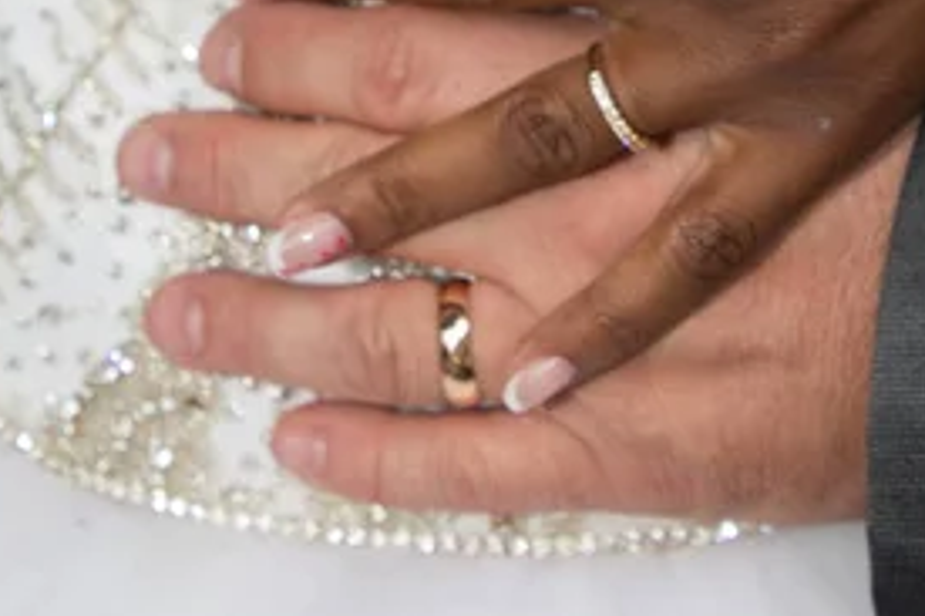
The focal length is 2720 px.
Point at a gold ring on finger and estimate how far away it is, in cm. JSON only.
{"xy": [455, 345], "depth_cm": 46.0}
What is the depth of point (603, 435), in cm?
45.5
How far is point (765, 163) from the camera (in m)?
0.442
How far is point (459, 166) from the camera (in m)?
0.444
